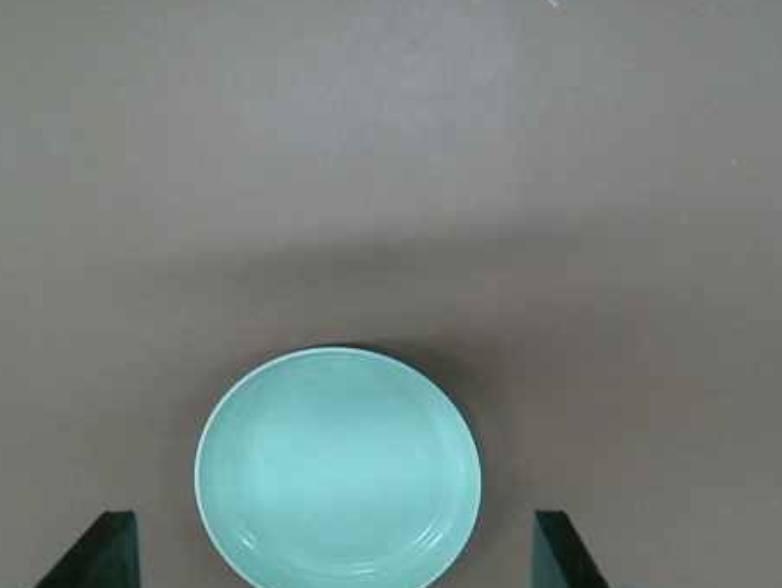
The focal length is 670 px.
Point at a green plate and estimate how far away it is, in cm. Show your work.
Position in the image: (336, 471)
Edge pixels: (195, 480), (479, 480)
Size in pixels = 479 - 195 = 284 px
Physical size ≈ 19.4 cm
Depth = focal length × physical size / size in pixels = 670 × 19.4 / 284 = 45.8 cm
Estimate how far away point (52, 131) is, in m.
0.44
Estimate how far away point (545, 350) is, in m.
0.46
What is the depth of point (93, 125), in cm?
43.7
